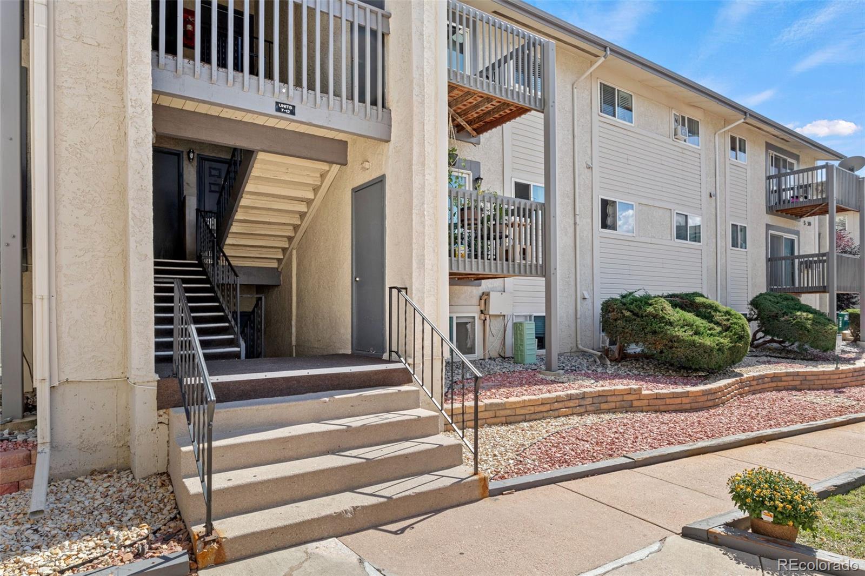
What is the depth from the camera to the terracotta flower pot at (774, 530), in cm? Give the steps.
Edge pixels: (750, 524), (797, 535)
Actual span parallel to the image plane ≈ 31.6 cm
Apparent span = √((797 - 750)² + (535 - 524)²) = 48 px
Focal length ≈ 520 px
Distance from the camera = focal length · actual span / apparent span = 520 · 31.6 / 48 = 342.3 cm
